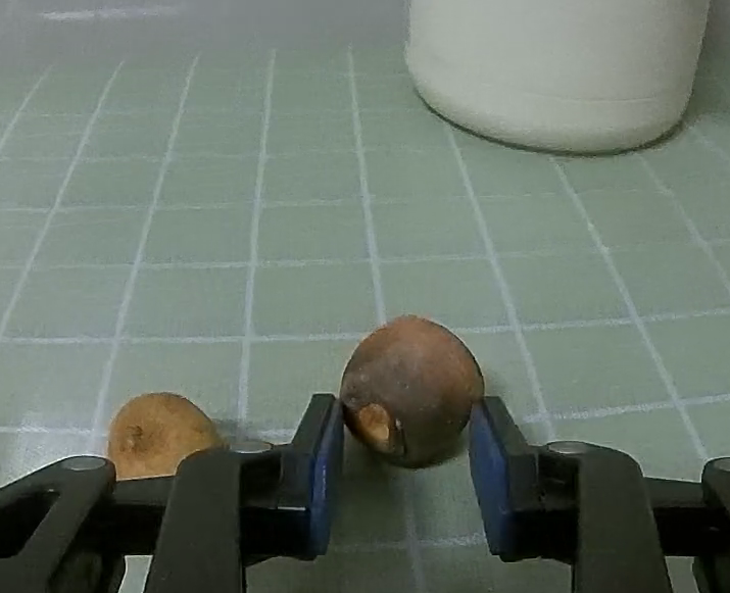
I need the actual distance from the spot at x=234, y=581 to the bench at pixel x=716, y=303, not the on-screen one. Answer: 19.2 centimetres.
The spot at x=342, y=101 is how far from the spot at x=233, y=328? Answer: 15.3 centimetres.
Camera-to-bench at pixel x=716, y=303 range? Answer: 21.9 centimetres.
